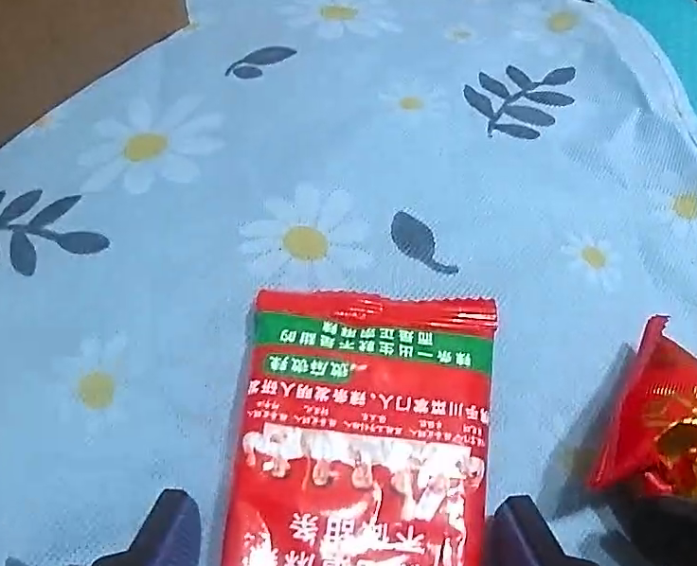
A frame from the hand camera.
Could you estimate how far the spot at (230, 324) is from the camera in inches? Roughly is fine. Return JSON.
Answer: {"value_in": 6}
Estimate the distance that separates the spot at (149, 264) and the spot at (562, 141). Use inches. Roughly is fine. Return JSON.
Answer: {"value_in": 6}
From the camera's point of view, is the spot at (149, 264) more than 2.5 inches away? Return JSON.
Answer: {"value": true}
Work out how far the spot at (562, 141) is from the camera's viewpoint. Use inches. Roughly is fine. Return JSON.
Answer: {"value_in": 7}
